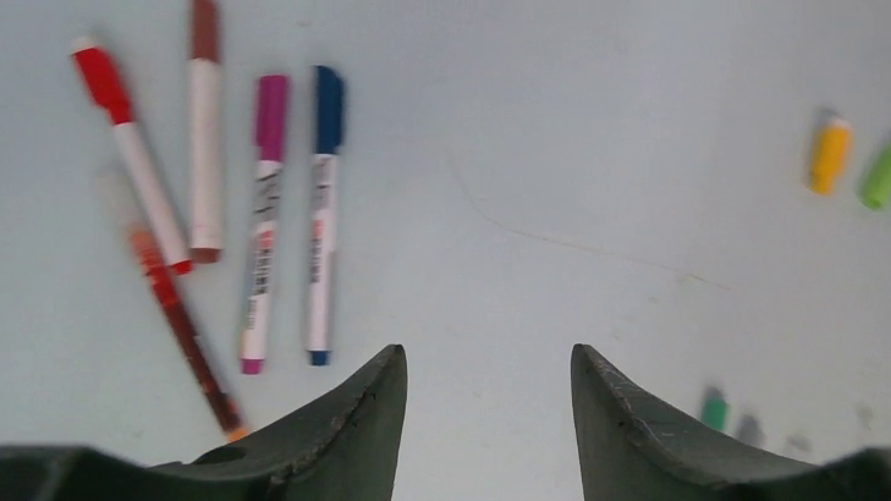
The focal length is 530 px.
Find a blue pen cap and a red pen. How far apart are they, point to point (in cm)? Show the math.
Blue pen cap: pixel (330, 82), depth ≈ 24.6 cm
Red pen: pixel (95, 66), depth ≈ 23.0 cm
Difference across the image ≈ 9.9 cm
Depth difference = 24.6 - 23.0 = 1.6 cm
Distance = sqrt(difference across the image^2 + depth difference^2) = sqrt(9.9^2 + 1.6^2) = 10.0 cm
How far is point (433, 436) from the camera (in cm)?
26.3
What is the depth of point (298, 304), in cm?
25.3
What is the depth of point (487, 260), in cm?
26.6
